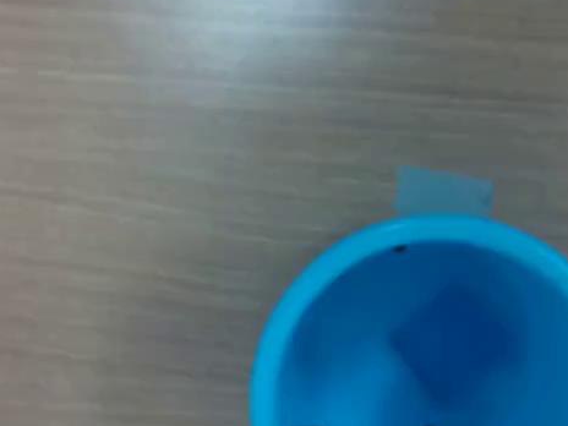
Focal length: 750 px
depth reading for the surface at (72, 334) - 279 millimetres
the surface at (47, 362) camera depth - 281 millimetres
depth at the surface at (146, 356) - 278 millimetres
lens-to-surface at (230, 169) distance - 269 millimetres
